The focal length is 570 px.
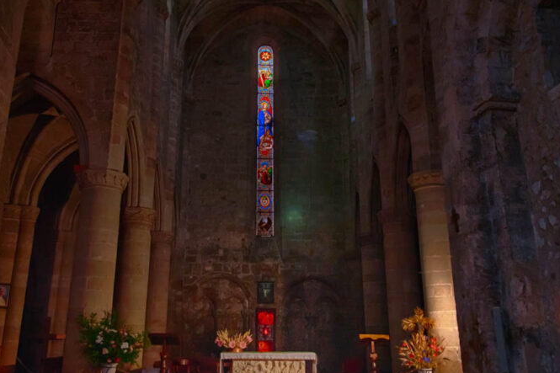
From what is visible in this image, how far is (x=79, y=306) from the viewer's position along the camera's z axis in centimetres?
1014

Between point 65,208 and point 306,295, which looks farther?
point 306,295

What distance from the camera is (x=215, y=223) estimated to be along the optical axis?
20724mm

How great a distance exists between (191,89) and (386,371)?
1279 centimetres

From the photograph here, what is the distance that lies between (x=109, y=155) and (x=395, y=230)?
673 cm

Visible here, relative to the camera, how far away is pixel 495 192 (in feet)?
23.9

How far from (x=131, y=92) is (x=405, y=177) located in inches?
258

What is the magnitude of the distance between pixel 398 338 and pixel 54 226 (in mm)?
10409

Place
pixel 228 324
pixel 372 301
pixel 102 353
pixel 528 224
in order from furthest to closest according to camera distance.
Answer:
pixel 228 324, pixel 372 301, pixel 102 353, pixel 528 224

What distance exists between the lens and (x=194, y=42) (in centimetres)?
2201

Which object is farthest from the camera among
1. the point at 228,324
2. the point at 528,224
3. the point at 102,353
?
the point at 228,324

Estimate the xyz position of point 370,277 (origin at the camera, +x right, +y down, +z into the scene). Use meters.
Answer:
(2.58, 2.58, 16.51)

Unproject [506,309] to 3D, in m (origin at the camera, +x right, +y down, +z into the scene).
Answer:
(2.70, 1.46, 7.02)

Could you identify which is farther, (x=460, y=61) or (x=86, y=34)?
(x=86, y=34)

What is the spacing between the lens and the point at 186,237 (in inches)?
808

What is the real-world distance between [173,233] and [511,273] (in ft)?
42.7

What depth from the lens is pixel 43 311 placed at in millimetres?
16304

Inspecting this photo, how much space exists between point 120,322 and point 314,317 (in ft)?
29.5

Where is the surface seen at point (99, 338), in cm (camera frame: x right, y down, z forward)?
(-302, 254, 952)

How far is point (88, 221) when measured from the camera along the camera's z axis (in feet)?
35.1

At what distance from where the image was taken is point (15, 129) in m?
13.7

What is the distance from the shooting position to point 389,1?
45.9 feet
